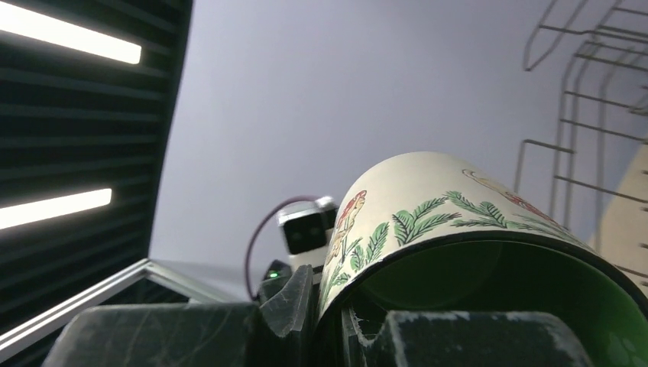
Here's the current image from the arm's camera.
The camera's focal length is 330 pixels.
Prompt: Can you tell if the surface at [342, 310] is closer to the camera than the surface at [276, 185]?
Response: Yep.

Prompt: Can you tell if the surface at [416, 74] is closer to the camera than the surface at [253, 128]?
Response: Yep.

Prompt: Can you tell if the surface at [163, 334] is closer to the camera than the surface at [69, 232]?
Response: Yep.

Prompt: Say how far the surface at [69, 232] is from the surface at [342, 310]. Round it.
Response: 2.96 m.

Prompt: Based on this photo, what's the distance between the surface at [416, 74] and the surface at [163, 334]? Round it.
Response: 0.66 m.

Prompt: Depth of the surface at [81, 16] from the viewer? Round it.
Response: 2.00 m.

